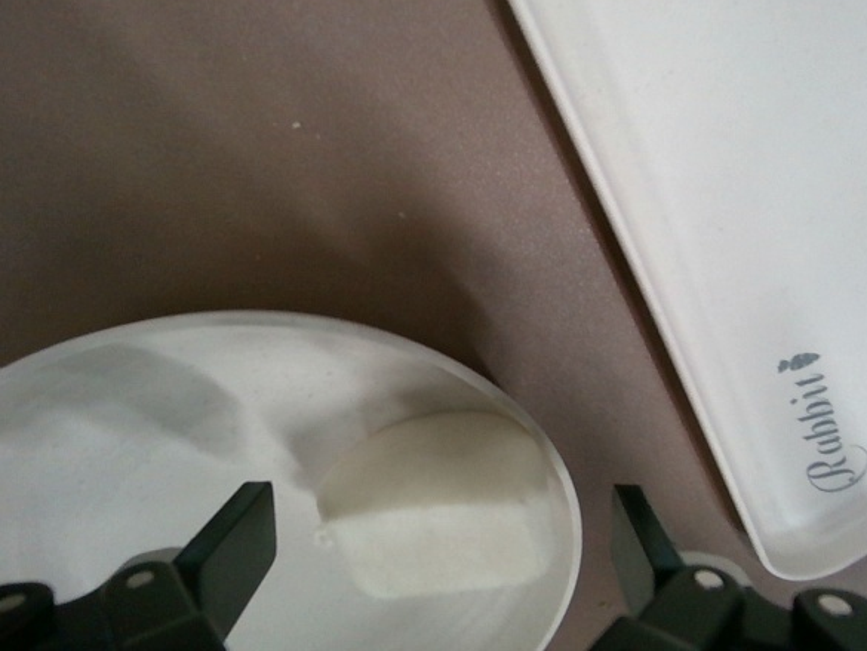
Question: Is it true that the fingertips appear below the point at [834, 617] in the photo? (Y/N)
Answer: N.

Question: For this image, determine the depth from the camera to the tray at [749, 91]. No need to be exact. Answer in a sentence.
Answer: The tray at [749, 91] has a depth from the camera of 0.15 m.

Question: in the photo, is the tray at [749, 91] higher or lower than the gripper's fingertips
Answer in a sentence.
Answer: In the photo, the tray at [749, 91] appears higher than the gripper's fingertips.

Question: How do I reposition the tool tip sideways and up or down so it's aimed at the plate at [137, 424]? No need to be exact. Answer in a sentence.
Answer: Pointing the fingers straight at the plate at [137, 424] calls for a shift of 0.08 m to the left and 0.03 m up.

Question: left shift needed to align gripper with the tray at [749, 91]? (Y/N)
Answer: N.

